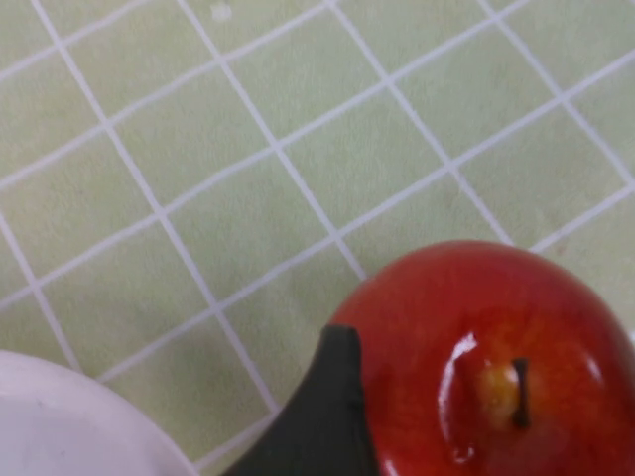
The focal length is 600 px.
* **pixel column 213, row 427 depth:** 20.6 centimeters.
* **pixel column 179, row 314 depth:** 21.9 centimeters.
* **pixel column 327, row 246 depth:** 22.0 centimeters.
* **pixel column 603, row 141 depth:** 22.1 centimeters.
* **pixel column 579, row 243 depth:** 21.1 centimeters.
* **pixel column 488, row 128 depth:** 22.6 centimeters.
